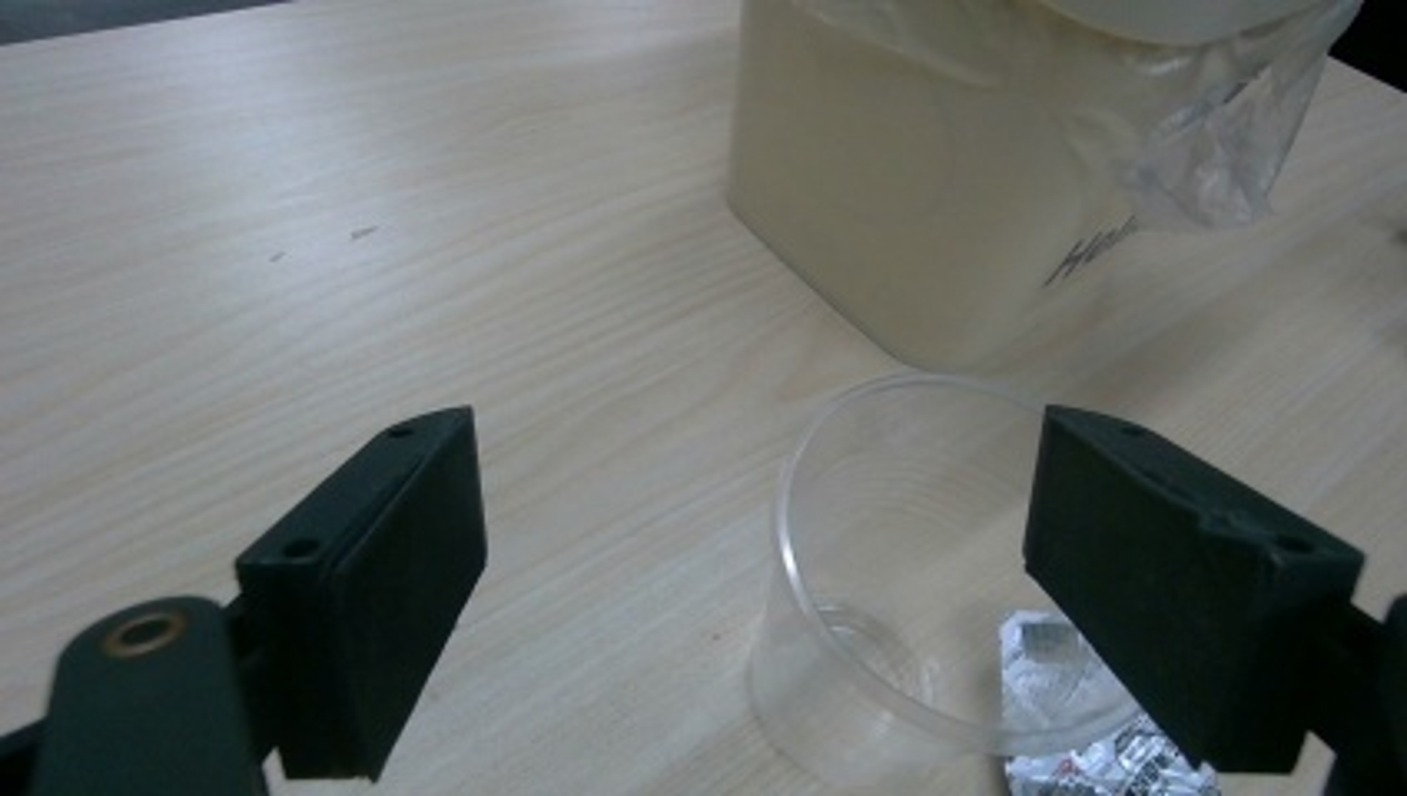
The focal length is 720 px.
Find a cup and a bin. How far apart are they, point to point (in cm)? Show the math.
Cup: at (914, 562), depth ~ 22.2 cm
Bin: at (963, 184), depth ~ 21.2 cm
Gap in the image plane ~ 11.5 cm
Depth gap = 22.2 - 21.2 = 1.0 cm
Straight-line distance = sqrt(gap in the image plane**2 + depth gap**2) = sqrt(11.5**2 + 1.0**2) = 11.5 cm
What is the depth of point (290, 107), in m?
0.33
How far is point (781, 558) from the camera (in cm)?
11.7
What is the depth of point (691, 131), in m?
0.35
